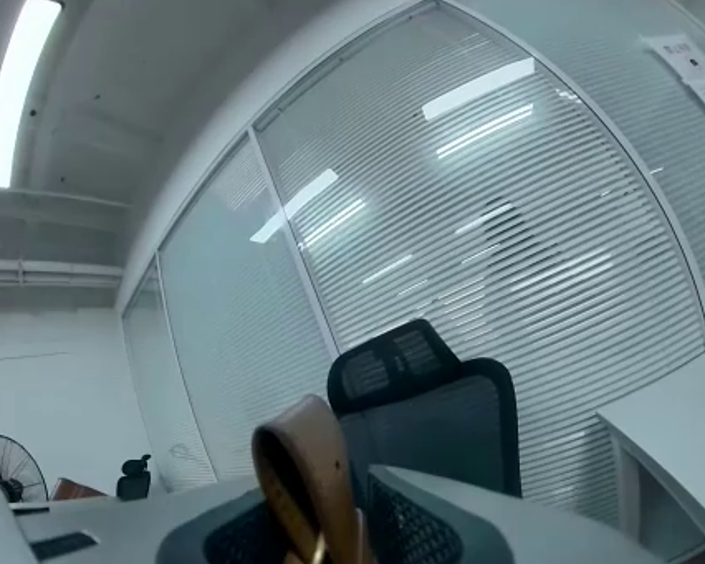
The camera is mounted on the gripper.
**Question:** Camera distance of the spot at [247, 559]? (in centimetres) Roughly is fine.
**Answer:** 4 cm

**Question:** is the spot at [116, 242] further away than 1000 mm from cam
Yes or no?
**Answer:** Yes

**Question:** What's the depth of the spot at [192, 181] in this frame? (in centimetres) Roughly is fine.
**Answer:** 137 cm

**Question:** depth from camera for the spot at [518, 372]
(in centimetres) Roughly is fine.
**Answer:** 58 cm

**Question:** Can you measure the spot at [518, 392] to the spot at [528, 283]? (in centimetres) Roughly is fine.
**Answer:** 29 cm

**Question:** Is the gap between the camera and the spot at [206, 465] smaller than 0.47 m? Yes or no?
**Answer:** No

